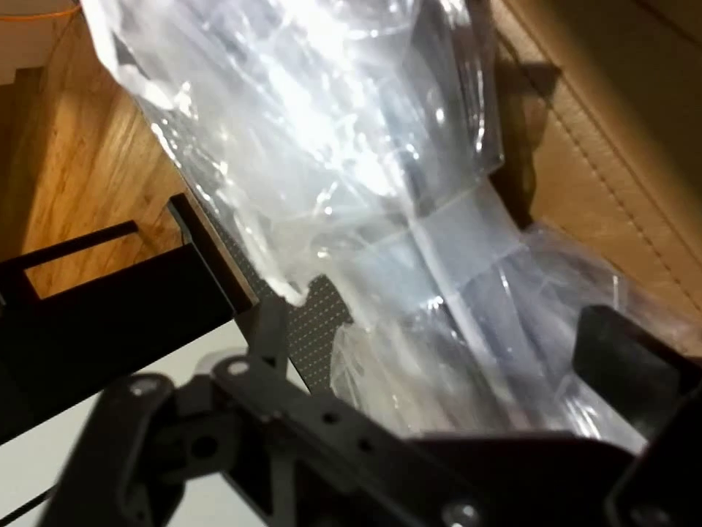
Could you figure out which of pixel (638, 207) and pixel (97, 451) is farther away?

pixel (638, 207)

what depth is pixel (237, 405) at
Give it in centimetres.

10.5

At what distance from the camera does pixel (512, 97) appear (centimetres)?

17.1

